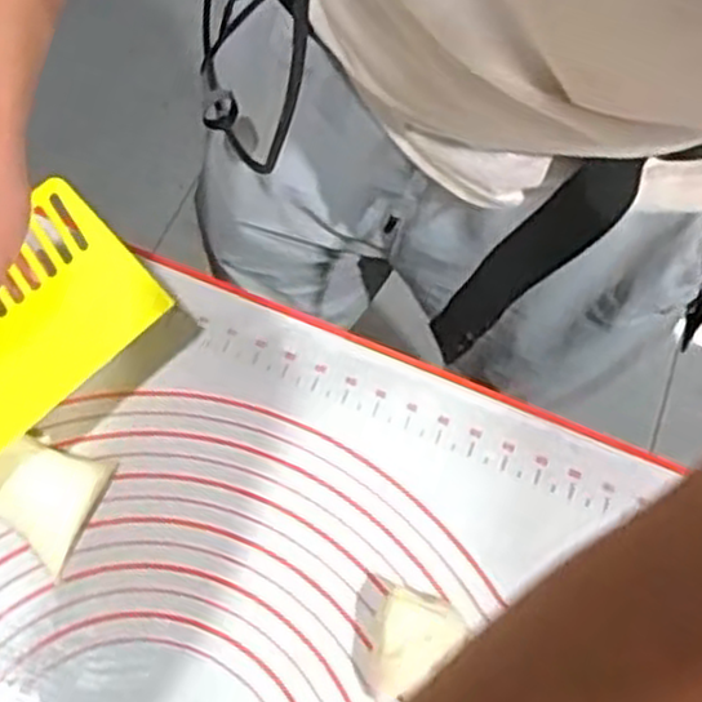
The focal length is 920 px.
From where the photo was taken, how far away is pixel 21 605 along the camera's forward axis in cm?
51.4

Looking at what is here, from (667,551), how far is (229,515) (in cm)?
31.8

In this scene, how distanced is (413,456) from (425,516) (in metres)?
0.036

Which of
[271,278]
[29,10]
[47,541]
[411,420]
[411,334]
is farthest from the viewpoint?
[411,334]

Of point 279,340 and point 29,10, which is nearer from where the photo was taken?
point 29,10

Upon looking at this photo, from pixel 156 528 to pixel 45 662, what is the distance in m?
0.092

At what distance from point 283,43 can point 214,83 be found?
66 mm

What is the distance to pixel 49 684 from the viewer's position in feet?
1.661

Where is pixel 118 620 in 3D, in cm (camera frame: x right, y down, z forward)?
(-13.2, 14.9, 52.8)

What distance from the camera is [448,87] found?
1.288 ft

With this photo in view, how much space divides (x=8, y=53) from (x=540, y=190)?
10.78 inches

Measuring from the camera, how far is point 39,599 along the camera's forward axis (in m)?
0.517

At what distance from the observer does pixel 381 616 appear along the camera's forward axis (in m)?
0.531

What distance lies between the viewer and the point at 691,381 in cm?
145.2

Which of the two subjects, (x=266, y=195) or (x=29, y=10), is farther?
(x=266, y=195)

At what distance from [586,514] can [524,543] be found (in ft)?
0.132

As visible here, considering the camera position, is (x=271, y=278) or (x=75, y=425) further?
(x=271, y=278)

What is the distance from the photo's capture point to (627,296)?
0.610 m

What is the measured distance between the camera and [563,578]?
1.041 feet

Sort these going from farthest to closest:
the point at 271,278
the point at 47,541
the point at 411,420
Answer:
1. the point at 271,278
2. the point at 411,420
3. the point at 47,541

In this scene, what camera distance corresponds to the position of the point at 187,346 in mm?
577

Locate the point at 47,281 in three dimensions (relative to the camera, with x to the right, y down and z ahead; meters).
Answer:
(-0.158, -0.035, 0.464)

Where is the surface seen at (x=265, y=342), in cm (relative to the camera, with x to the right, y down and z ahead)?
(-5.5, -0.6, 58.7)
